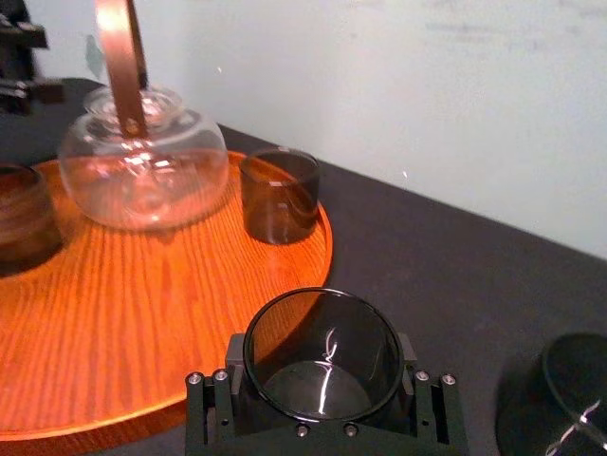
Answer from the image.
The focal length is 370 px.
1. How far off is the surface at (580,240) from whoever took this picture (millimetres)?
338 mm
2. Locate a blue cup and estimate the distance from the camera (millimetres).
can't see any blue cup
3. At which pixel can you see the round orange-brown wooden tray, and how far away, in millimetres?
(114,322), 239 mm
